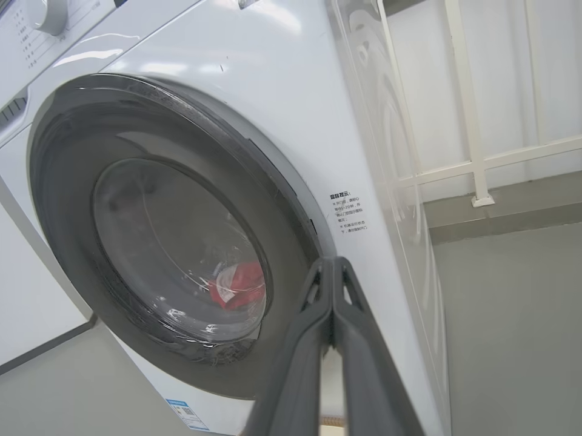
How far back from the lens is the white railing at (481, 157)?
Estimated at 96 cm.

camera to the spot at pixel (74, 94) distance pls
The spot at pixel (74, 94) sits about 34 cm away.

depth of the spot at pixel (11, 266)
Estimated at 143 cm.

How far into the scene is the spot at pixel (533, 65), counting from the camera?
82 cm.

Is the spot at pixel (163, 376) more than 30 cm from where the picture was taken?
Yes

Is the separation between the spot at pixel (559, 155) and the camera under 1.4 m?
Yes

